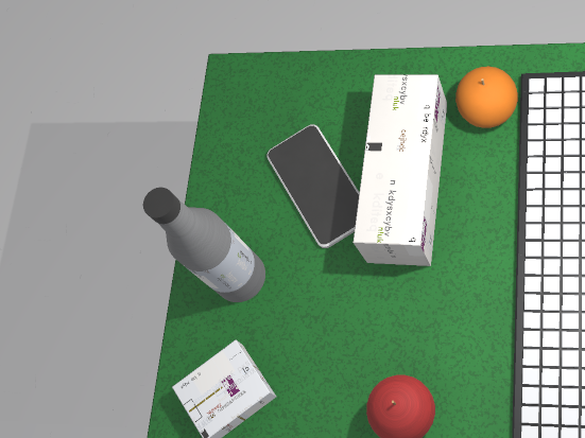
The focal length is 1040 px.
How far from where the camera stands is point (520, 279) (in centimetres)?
106.0

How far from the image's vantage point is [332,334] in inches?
43.75

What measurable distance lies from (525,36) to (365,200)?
0.906 meters

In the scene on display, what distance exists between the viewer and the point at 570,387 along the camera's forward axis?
100.9cm

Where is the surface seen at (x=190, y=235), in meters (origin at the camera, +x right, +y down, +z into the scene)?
(-0.097, 0.016, 1.002)

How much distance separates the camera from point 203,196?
1.214m

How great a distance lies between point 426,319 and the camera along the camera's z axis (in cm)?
108.8

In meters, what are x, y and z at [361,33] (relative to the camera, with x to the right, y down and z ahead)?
(0.130, -0.351, 1.953)

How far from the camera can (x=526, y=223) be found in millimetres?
1079

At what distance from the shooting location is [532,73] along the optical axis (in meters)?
1.137

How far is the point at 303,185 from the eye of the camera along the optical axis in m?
1.174

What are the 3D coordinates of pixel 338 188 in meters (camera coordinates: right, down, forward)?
(0.051, -0.034, 1.160)

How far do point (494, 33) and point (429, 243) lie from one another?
891 mm

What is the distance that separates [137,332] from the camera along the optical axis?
73.48 inches

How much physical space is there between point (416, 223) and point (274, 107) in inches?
10.52
